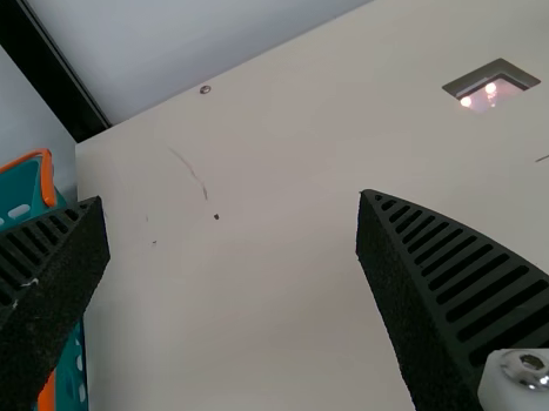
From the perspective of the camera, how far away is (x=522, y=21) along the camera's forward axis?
0.45m

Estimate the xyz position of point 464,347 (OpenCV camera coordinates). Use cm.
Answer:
(3.3, 2.4, 7.9)

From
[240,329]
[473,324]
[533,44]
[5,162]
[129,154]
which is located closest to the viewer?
[473,324]

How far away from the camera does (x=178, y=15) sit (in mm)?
539

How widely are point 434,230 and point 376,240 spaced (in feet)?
0.05

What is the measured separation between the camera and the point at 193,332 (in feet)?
1.06

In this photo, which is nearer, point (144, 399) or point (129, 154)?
point (144, 399)

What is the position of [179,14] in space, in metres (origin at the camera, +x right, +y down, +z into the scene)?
(-0.113, -0.226, 0.539)

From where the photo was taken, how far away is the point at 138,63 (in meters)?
0.56

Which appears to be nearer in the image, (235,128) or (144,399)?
(144,399)

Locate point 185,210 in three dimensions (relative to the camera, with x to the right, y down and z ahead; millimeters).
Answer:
(-80, 5, 409)

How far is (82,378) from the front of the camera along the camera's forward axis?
32.4 cm

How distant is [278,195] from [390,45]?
8.90 inches

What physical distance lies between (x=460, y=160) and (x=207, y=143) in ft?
0.79

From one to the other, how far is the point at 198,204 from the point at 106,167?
0.478ft

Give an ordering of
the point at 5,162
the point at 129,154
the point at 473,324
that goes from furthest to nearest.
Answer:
1. the point at 5,162
2. the point at 129,154
3. the point at 473,324

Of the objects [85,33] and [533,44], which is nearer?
[533,44]

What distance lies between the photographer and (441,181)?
13.78 inches

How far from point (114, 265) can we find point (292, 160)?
18.1cm

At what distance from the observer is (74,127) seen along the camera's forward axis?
1.771 feet

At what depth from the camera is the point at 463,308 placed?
0.287ft

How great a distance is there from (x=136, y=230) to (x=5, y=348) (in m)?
0.34

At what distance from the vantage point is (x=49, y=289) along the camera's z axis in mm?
100
